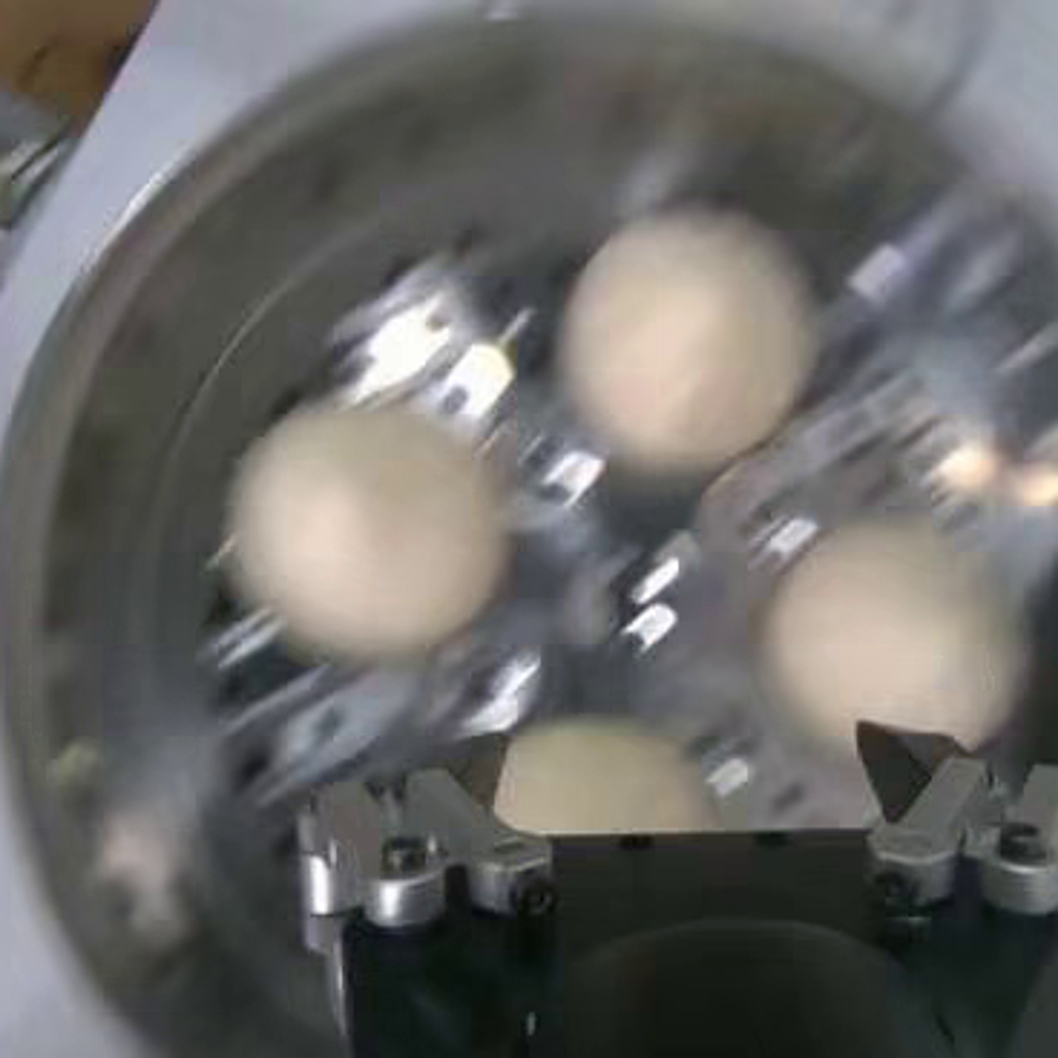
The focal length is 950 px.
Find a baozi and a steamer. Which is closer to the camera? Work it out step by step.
Baozi: at (369, 530), depth ≈ 25.2 cm
Steamer: at (81, 432), depth ≈ 22.7 cm
Compare the depths: 22.7 < 25.2
Answer: steamer
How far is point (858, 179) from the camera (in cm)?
29.1
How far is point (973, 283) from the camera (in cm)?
29.0
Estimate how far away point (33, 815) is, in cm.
20.2
